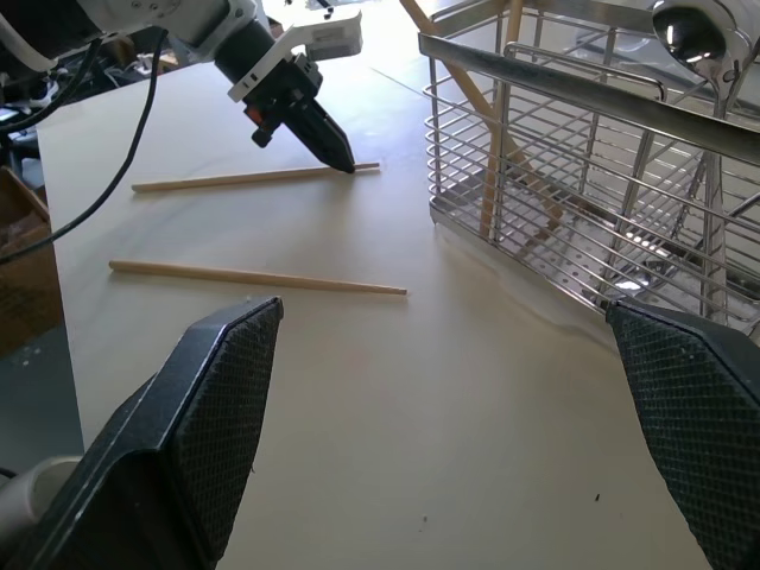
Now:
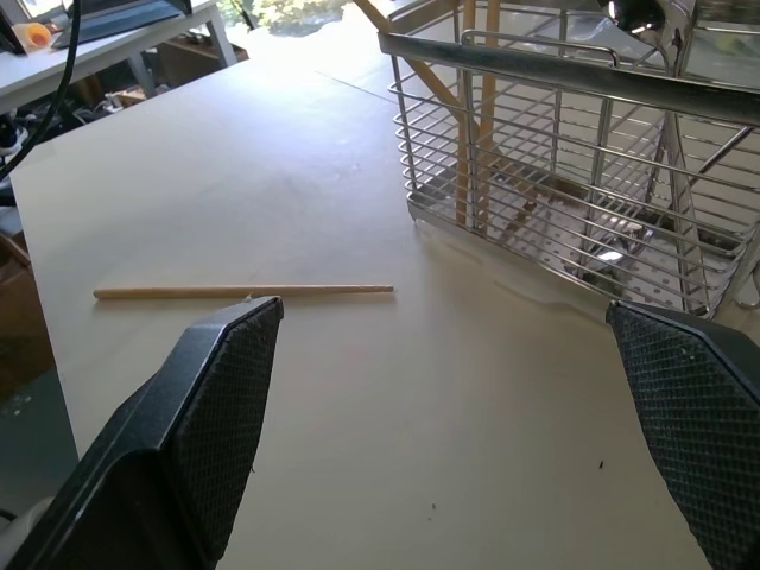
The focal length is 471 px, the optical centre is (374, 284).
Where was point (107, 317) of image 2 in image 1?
[121, 290]
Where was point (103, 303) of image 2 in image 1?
[118, 274]
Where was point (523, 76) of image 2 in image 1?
[562, 96]
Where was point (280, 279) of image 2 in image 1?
[294, 270]
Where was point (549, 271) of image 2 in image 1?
[565, 293]
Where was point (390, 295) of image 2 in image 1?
[402, 298]
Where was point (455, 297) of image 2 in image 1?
[467, 307]
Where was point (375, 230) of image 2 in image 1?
[394, 230]
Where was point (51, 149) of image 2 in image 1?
[81, 109]
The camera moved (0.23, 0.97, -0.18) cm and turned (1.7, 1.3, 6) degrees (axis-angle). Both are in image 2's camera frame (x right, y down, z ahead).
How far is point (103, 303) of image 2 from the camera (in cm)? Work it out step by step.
In image 1: (118, 274)
Lens distortion: small
Without the rotation = (118, 274) rotated by (-1.7, -1.3, -6) degrees = (105, 316)
Disparity in y = 316 - 303 = 13 px
Pixels from centre = 316 - 284 = 32 px
Depth = (focal length * move down - pixels from centre * move ahead) / disparity = (471 * 0.97 - 32 * (-0.18)) / 13 = (456.87 - (-5.76)) / 13 = 462.63 / 13 = 35.6 cm
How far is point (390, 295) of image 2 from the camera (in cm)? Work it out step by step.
In image 1: (402, 298)
Lens distortion: small
Without the rotation = (402, 298) rotated by (-1.7, -1.3, -6) degrees = (393, 310)
Disparity in y = 310 - 295 = 15 px
Pixels from centre = 310 - 284 = 26 px
Depth = (focal length * move down - pixels from centre * move ahead) / disparity = (471 * 0.97 - 26 * (-0.18)) / 15 = (456.87 - (-4.68)) / 15 = 461.55 / 15 = 30.8 cm
